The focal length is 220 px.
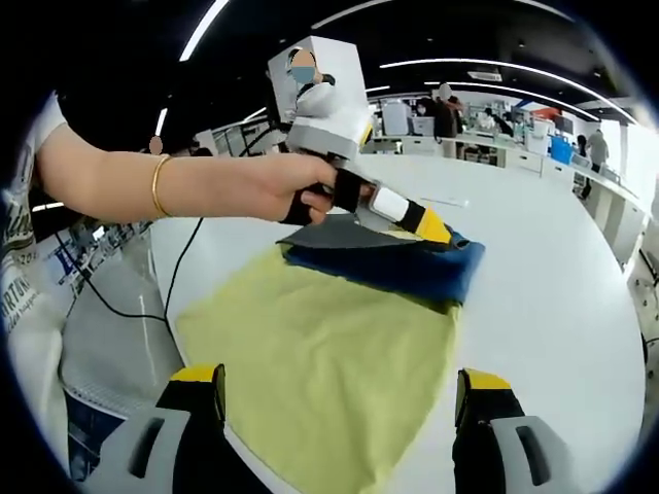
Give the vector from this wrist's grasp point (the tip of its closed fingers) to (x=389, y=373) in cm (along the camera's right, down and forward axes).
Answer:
(3.6, 4.3, 5.0)

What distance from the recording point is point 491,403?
0.188 ft

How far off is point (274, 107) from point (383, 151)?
6.742ft

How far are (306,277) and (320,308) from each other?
7.0cm

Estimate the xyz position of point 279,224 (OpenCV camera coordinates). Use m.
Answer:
(-0.139, -0.098, 0.505)

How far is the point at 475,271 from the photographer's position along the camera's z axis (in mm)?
258

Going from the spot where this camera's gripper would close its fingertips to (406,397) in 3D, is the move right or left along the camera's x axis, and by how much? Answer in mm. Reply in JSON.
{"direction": "right", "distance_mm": 47}

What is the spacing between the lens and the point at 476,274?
0.26m

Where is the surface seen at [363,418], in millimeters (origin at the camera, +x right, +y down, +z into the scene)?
(22, 127, 148)

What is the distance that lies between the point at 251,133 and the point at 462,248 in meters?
6.02

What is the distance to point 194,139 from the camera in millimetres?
4042

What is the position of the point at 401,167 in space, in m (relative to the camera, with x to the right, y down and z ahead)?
(0.253, -0.393, 0.782)

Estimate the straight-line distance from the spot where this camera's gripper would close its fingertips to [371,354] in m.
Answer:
0.08

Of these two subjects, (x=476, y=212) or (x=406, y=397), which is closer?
(x=406, y=397)

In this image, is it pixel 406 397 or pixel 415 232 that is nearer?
pixel 406 397

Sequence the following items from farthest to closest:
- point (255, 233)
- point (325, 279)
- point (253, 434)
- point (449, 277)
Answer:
point (255, 233)
point (325, 279)
point (449, 277)
point (253, 434)

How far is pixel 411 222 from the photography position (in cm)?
18.8

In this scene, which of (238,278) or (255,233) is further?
(255,233)

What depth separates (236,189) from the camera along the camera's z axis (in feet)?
0.51

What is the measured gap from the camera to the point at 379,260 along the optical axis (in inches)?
12.24

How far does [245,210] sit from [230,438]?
218 mm

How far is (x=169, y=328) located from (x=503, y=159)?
262.2 cm

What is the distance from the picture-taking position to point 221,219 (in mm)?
664

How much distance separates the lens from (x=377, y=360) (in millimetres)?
191

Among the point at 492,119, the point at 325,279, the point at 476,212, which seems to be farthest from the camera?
the point at 492,119

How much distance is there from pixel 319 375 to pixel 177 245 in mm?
673

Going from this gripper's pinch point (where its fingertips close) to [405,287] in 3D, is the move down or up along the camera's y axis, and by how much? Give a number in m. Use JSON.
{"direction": "up", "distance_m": 0.028}
